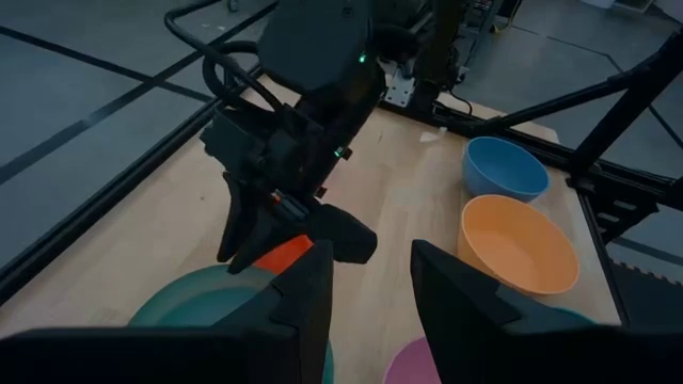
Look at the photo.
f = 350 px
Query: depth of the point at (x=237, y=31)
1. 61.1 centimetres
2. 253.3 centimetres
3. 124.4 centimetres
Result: 2
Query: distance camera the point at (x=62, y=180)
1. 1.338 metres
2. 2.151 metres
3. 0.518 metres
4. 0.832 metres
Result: 1
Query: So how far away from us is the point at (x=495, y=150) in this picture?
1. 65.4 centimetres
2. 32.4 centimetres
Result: 1
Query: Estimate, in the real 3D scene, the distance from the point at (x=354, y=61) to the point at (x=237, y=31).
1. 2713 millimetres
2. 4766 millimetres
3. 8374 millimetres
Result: 1
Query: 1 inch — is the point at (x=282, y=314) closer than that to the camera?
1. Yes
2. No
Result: 2
